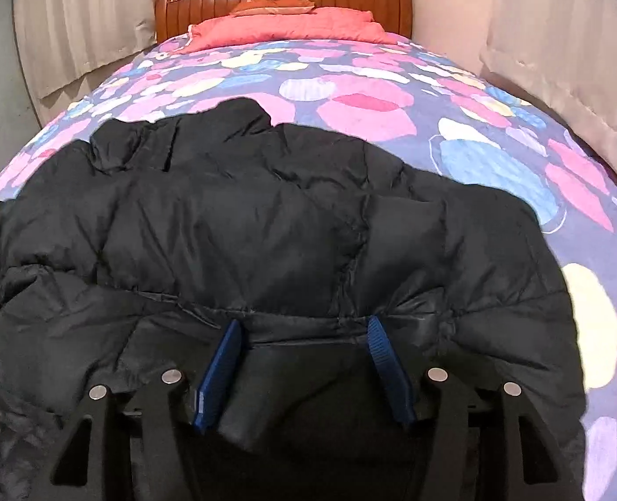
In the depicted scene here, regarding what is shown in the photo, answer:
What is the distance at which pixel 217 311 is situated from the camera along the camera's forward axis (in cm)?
12.1

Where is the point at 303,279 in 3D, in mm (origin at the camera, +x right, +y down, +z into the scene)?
(-2, 13, 124)

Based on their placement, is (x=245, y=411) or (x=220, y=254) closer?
(x=245, y=411)

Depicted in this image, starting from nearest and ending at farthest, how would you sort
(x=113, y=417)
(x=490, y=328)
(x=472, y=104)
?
1. (x=113, y=417)
2. (x=490, y=328)
3. (x=472, y=104)

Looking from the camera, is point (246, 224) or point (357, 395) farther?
point (246, 224)

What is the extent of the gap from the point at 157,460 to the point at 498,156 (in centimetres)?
36.0

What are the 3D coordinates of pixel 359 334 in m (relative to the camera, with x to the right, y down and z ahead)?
(0.023, 0.038, 0.115)

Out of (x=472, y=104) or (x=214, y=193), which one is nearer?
(x=214, y=193)

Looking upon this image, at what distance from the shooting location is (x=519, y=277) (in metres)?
0.108

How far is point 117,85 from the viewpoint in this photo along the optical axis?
0.573m

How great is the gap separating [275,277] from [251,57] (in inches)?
26.30

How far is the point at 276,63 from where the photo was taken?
0.467 m

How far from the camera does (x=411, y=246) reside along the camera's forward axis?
0.125 m

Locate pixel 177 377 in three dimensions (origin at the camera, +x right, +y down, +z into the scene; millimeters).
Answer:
(-40, 39, 69)

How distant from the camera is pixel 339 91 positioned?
324 millimetres

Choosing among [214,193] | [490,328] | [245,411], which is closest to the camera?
[245,411]

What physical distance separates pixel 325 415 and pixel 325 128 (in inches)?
9.89

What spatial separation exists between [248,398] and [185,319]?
0.053 meters

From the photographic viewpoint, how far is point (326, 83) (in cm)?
35.0

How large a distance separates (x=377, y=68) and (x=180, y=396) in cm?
60.4

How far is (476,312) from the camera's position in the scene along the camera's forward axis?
110 mm

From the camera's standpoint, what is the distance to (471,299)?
0.371 ft

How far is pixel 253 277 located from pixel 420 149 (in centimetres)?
20.9
